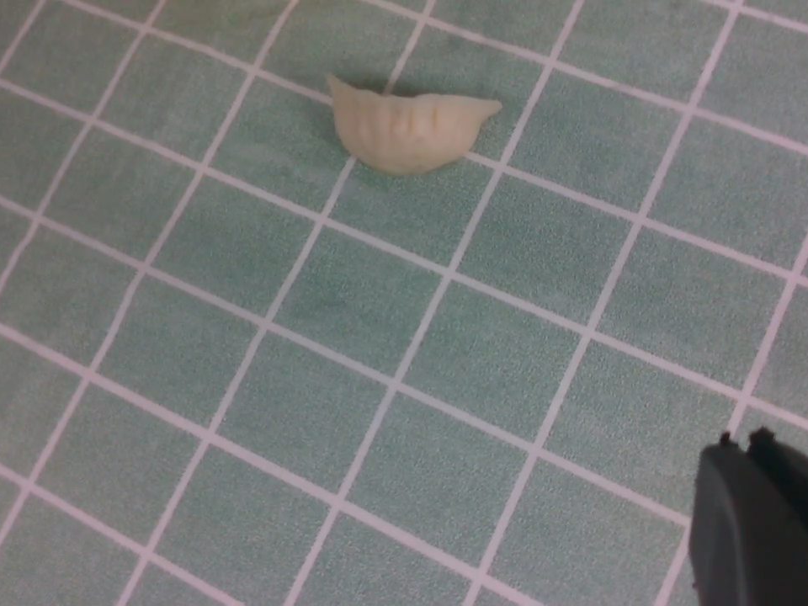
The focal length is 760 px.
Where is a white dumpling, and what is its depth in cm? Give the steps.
Pixel: (407, 135)
Opposite edges: (401, 174), (413, 96)
Apparent span = √((413 - 401)² + (174 - 96)²) = 79 px
True span ≈ 2.6 cm
Depth = focal length × true span / apparent span = 760 × 2.6 / 79 = 25.0 cm
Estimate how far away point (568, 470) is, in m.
0.223
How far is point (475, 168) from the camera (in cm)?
24.7
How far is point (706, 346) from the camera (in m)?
0.223
